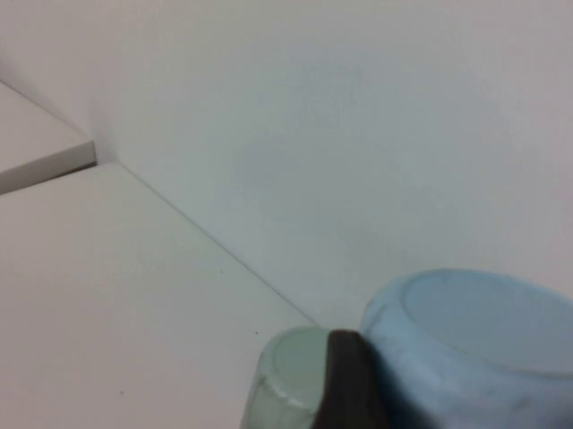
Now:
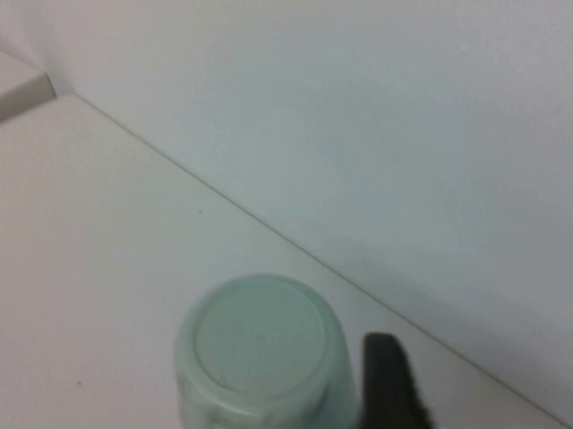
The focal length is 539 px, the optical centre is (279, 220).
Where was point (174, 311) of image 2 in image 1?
[200, 349]
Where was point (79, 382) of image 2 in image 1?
[126, 396]
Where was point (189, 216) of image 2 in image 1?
[211, 276]
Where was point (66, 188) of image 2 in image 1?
[111, 240]
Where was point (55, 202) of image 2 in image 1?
[102, 251]
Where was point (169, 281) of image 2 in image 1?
[196, 326]
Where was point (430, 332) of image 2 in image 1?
hidden
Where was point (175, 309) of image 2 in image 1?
[201, 348]
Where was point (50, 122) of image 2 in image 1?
[94, 183]
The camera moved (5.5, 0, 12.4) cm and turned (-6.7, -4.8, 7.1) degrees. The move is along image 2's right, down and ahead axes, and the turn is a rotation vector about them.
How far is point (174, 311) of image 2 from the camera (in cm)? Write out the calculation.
In image 1: (200, 349)
Lens distortion: small
With the camera's turn undone = (200, 349) rotated by (6.7, 4.8, -7.1) degrees = (259, 289)
Shift in x = 259 − 174 = 85 px
Pixels from centre = 259 − 279 = -20 px
Depth = (focal length × move right − pixels from centre × move ahead) / shift = (539 × 5.5 − (-20) × 12.4) / 85 = (2964.5 − (-248)) / 85 = 3212.5 / 85 = 37.8 cm
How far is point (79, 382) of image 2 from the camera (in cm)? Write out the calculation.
In image 1: (126, 396)
Lens distortion: small
With the camera's turn undone = (126, 396) rotated by (6.7, 4.8, -7.1) degrees = (196, 340)
Shift in x = 196 − 79 = 117 px
Pixels from centre = 196 − 279 = -83 px
Depth = (focal length × move right − pixels from centre × move ahead) / shift = (539 × 5.5 − (-83) × 12.4) / 117 = (2964.5 − (-1029.2)) / 117 = 3993.7 / 117 = 34.1 cm
